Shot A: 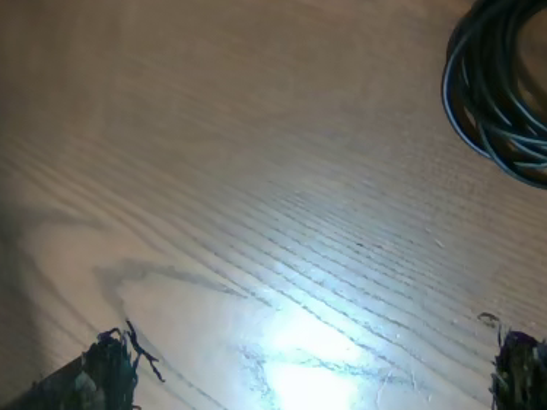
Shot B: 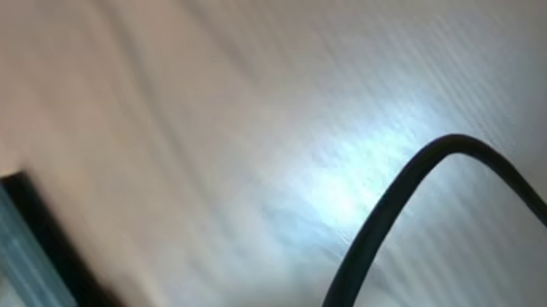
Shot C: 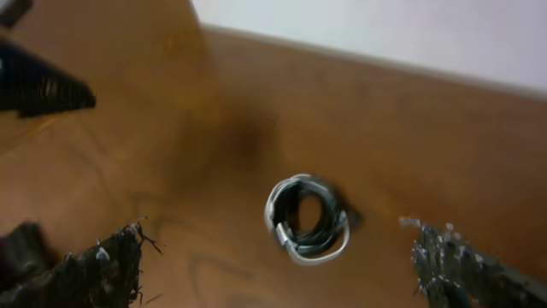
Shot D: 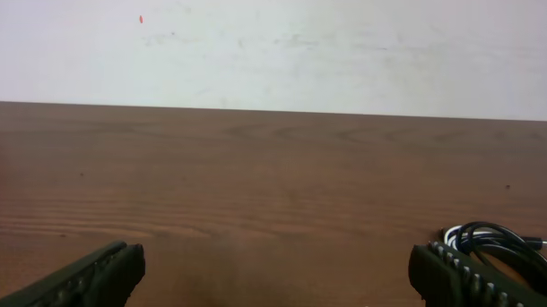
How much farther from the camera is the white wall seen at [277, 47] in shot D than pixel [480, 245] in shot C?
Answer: 21.4 cm
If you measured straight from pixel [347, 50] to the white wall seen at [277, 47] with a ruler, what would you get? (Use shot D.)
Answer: 13.6 cm
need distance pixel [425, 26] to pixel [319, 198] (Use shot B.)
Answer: 9.0 cm
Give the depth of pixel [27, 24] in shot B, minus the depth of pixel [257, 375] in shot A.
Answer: 4.7 cm
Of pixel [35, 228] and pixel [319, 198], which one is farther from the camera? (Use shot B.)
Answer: pixel [35, 228]
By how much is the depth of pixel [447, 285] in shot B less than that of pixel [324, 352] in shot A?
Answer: 5.9 cm
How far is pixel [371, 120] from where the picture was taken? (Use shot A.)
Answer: 25.2 cm
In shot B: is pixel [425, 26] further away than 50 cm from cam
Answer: no
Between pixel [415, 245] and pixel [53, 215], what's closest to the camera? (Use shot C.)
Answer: pixel [415, 245]
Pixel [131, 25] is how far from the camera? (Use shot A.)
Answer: 29.8 cm
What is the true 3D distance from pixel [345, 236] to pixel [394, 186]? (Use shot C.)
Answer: 11.1 cm
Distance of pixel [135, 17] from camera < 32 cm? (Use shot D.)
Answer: no
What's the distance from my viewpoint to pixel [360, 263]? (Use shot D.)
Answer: 29.5 cm
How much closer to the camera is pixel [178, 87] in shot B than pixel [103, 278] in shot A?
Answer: 4.5 cm
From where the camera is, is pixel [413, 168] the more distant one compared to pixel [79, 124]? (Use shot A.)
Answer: no
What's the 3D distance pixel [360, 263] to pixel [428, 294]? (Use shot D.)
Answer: 22.0 cm
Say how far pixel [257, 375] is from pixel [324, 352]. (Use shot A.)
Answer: 4.6 cm
